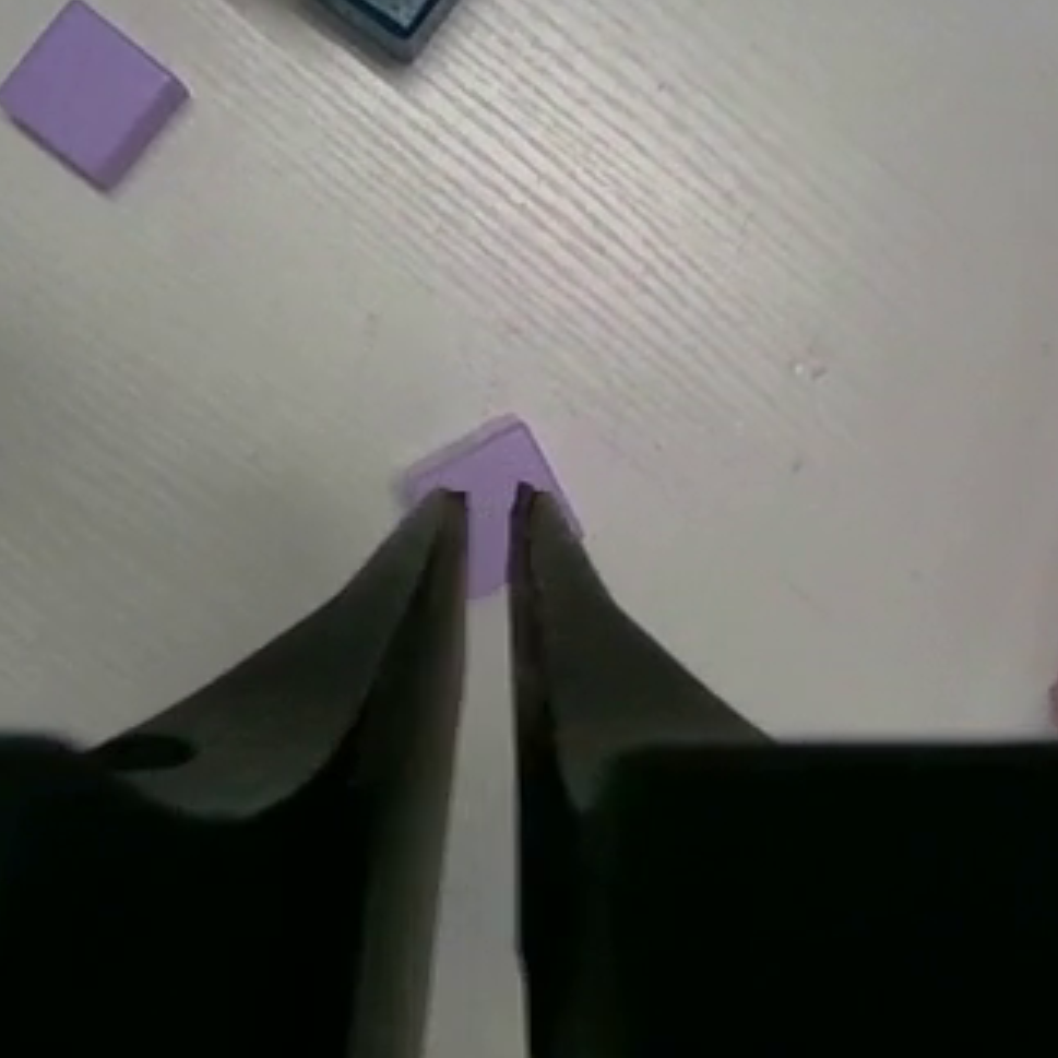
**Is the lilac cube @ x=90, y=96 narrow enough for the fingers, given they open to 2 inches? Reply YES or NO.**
YES

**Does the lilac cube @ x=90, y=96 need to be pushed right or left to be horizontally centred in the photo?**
right

